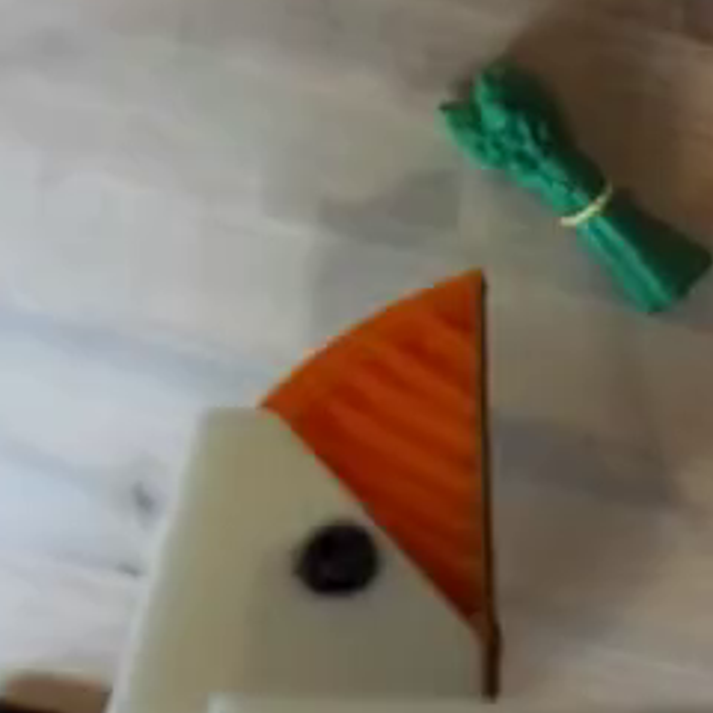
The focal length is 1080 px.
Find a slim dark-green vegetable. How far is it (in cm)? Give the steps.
Pixel: (503, 120)
Opposite edges: (469, 84), (681, 296)
Size in pixels = sqrt((681 - 469)^2 + (296 - 84)^2) = 300 px
Physical size: about 9.7 cm
Depth = focal length * physical size / size in pixels = 1080 * 9.7 / 300 = 34.9 cm
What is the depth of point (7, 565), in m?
0.364
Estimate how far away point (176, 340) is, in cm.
36.1
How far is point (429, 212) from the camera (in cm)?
36.3
